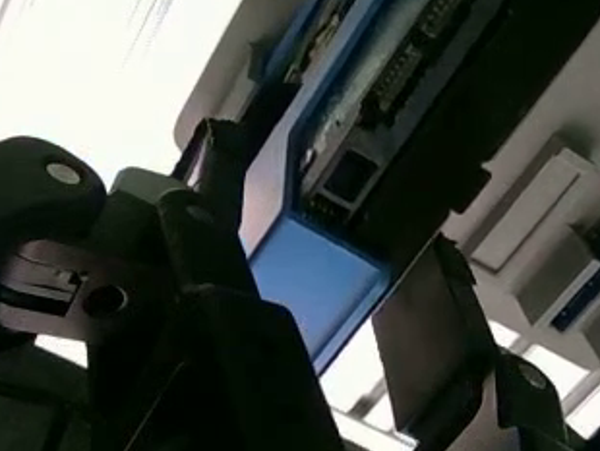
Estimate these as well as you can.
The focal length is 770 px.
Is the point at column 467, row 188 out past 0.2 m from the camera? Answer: no
